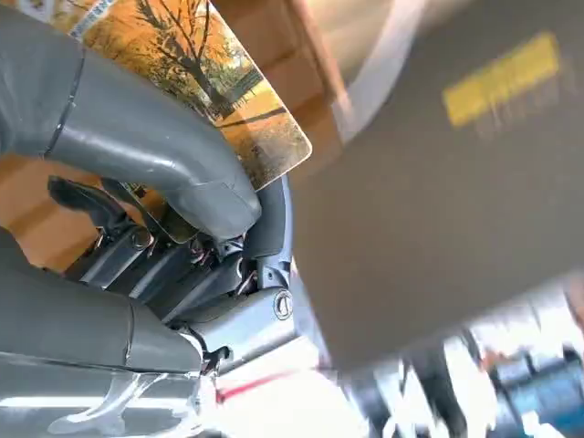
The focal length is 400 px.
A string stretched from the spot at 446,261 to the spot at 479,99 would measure 11.5 cm.
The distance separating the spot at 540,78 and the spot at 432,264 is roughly 13.9 cm.
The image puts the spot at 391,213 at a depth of 26.4 cm.
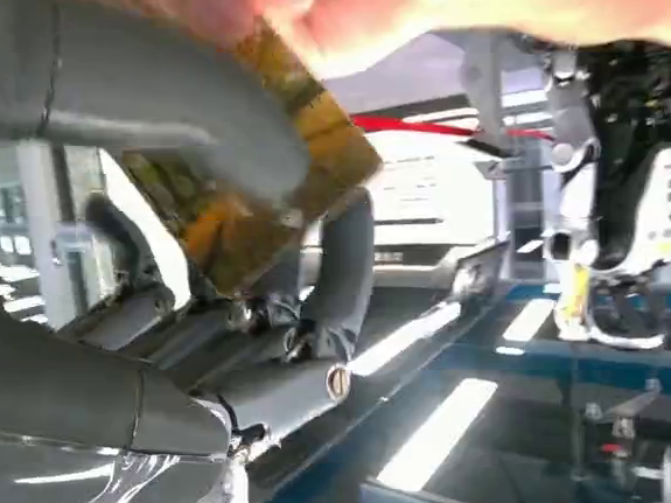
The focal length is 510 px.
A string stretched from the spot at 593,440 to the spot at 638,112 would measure 109.8 cm.
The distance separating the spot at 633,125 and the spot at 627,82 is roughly 13.0 cm.
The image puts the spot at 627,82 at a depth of 157.9 cm.
